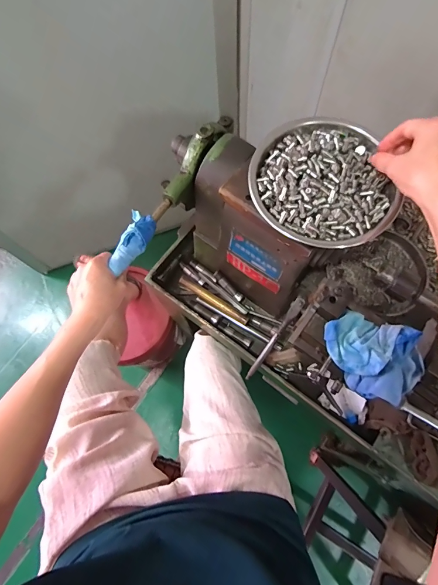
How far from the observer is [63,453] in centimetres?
52.2

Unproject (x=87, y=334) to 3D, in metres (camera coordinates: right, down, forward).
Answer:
(-0.161, 0.051, 0.410)

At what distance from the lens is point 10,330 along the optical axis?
1.489 meters

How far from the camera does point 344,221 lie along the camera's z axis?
376mm

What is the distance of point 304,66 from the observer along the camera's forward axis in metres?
0.778

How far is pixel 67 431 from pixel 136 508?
0.538 feet

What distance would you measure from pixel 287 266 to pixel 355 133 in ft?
0.629

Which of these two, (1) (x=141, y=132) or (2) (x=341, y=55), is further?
(1) (x=141, y=132)

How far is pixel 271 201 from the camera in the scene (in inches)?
15.26

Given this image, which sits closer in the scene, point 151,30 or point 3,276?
point 151,30

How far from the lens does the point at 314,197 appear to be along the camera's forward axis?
0.371m

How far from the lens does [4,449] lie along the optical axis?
33.1cm

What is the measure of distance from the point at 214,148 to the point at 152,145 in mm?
736

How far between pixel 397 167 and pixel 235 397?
432 millimetres

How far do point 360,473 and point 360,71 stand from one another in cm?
126.9

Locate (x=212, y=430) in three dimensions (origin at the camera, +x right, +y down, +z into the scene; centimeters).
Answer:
(-1.1, 23.1, 56.1)

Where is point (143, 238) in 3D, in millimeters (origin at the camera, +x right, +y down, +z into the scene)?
(-107, -76, 477)

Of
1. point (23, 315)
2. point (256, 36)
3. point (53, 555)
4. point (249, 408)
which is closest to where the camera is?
point (53, 555)

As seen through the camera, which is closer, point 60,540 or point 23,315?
point 60,540

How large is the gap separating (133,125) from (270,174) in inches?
32.87

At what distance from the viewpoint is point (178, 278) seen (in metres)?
0.721

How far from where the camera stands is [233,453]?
0.517 meters

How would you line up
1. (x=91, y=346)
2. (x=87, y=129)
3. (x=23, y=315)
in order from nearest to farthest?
(x=91, y=346), (x=87, y=129), (x=23, y=315)
